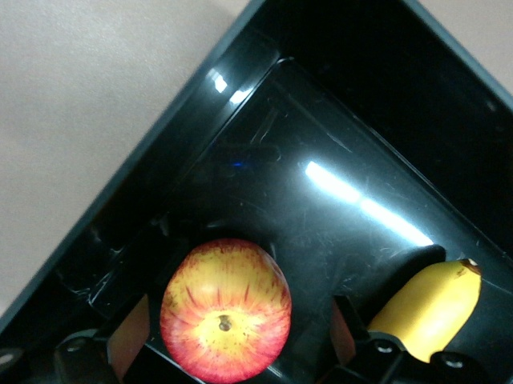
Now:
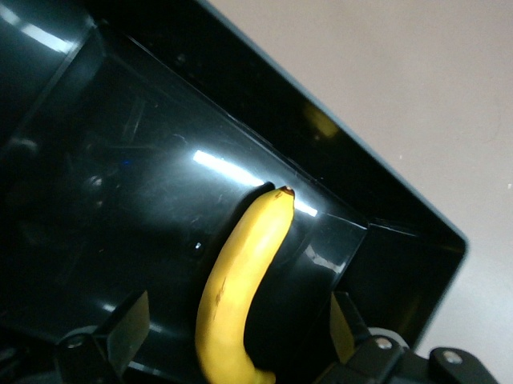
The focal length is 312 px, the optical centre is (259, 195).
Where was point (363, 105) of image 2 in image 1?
out of view
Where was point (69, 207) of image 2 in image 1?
hidden
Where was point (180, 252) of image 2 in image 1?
[326, 312]
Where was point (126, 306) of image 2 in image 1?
on the gripper
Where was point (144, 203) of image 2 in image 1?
[297, 254]
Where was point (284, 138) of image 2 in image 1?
[481, 203]
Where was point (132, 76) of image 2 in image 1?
[307, 116]
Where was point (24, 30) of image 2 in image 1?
[222, 75]
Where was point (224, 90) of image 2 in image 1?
[418, 141]
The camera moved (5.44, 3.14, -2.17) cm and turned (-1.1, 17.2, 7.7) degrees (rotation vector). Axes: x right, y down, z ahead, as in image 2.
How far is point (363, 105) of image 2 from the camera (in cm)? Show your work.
Same point in image 1: out of view, so can't triangulate
Depth ≈ 30.2 cm
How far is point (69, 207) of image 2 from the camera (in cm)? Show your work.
Same point in image 1: hidden, so can't triangulate
Depth ≈ 21.8 cm
